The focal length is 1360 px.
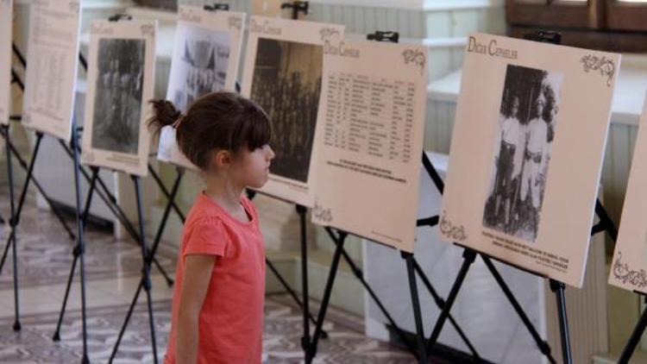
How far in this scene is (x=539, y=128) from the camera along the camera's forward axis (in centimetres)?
391

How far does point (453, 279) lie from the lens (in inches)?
224

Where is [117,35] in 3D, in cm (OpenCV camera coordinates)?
(-90, -64, 599)

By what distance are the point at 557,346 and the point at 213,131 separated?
6.90ft

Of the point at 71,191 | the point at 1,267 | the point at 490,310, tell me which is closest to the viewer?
the point at 490,310

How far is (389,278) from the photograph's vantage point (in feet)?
19.8

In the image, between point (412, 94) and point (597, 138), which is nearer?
point (597, 138)

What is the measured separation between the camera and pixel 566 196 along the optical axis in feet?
12.5

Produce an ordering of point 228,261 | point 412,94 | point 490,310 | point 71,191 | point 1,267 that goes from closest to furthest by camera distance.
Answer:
point 228,261 < point 412,94 < point 490,310 < point 1,267 < point 71,191

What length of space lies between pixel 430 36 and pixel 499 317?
150 cm

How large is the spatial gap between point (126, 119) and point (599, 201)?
2632 millimetres

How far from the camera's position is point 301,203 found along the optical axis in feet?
17.1

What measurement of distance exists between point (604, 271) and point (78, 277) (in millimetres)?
3504

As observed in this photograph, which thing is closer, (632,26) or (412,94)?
(412,94)

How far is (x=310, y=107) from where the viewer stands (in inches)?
205

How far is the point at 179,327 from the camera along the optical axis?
3479 millimetres

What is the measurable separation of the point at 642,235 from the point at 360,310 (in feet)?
10.5

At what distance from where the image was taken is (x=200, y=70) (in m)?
5.85

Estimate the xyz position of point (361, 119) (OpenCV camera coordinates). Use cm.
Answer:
(13, -22, 470)

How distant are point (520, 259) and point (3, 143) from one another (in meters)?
7.34

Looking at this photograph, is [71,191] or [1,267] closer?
[1,267]

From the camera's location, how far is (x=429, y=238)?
5770 mm

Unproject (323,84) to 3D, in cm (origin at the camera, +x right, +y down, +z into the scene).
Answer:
(0, -35, 493)
